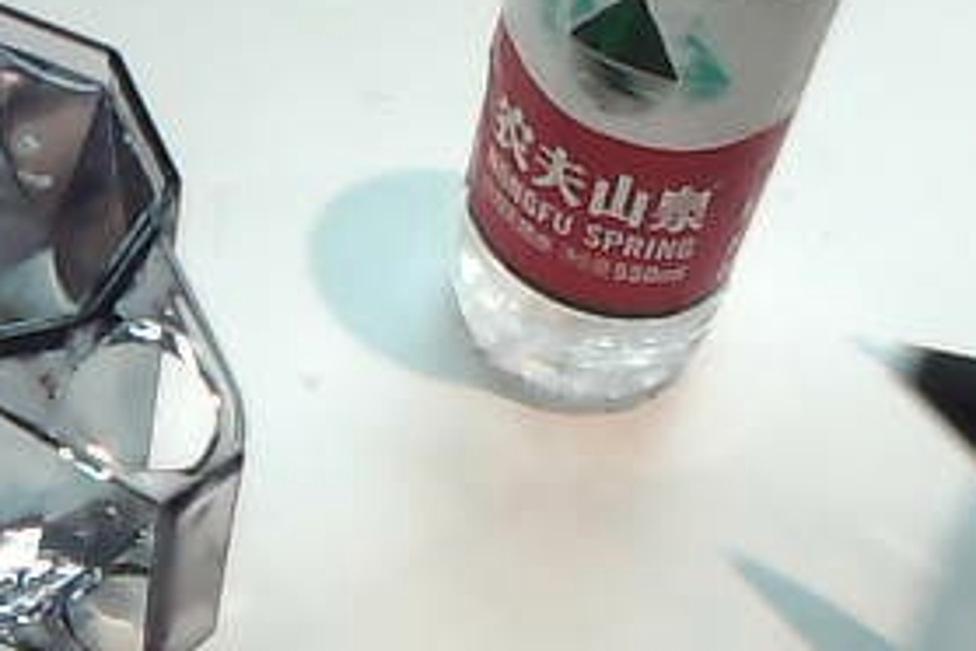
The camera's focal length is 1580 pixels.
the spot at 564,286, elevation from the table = 5 centimeters
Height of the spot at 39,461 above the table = 8 centimeters
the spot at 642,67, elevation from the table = 11 centimeters
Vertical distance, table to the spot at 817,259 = 0 centimeters
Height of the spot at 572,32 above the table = 11 centimeters
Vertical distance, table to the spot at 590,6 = 12 centimeters
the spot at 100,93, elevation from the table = 10 centimeters
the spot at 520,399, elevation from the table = 0 centimeters
